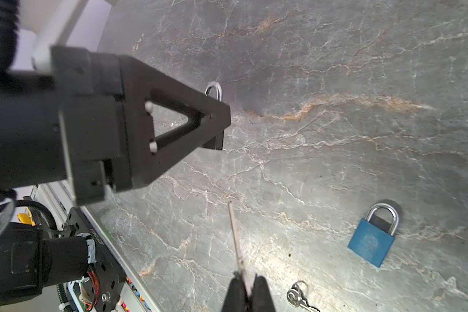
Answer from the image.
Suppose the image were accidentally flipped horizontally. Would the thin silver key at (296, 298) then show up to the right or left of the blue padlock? right
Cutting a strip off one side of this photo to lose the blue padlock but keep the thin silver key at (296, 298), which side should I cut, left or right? right
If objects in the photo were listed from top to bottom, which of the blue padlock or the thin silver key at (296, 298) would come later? the thin silver key
